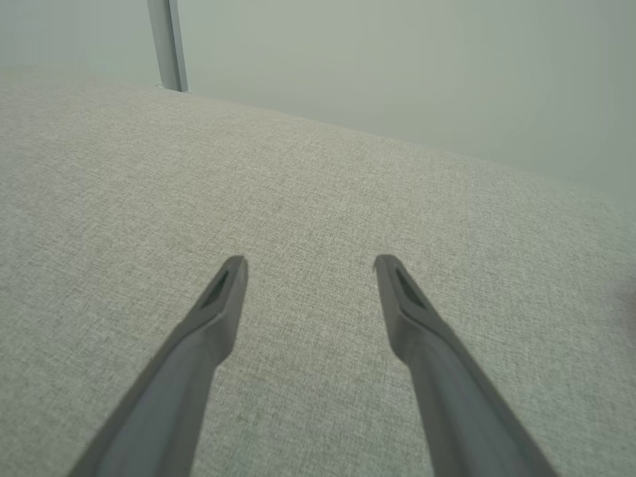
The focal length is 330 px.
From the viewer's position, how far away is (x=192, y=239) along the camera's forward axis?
0.605 feet

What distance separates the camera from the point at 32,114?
27.9 cm

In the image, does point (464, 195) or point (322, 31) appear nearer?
point (464, 195)

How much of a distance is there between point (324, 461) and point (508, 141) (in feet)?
1.991

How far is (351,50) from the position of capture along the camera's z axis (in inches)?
21.75

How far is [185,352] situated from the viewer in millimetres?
68

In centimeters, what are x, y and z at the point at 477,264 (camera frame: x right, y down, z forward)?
(9.6, 1.6, 20.2)

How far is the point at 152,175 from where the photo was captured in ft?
0.736

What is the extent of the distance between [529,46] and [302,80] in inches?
14.13

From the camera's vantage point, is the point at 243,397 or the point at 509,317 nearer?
the point at 243,397

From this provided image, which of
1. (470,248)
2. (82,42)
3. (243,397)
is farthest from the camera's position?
(82,42)

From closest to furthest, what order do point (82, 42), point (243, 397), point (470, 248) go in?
1. point (243, 397)
2. point (470, 248)
3. point (82, 42)

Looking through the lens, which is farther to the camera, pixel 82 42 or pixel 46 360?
pixel 82 42

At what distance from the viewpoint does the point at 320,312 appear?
0.161m

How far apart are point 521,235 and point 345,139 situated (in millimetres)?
166

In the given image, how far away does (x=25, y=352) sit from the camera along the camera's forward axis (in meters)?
0.132

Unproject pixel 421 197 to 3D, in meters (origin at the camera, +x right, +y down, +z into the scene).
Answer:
(0.077, -0.031, 0.248)

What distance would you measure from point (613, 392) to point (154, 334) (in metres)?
0.211

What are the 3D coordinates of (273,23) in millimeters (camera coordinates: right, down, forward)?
(-76, -376, 559)

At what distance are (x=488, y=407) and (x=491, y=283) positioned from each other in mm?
148

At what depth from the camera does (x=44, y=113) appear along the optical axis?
11.13 inches

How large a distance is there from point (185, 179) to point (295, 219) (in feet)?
0.283

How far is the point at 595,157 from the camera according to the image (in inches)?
21.45
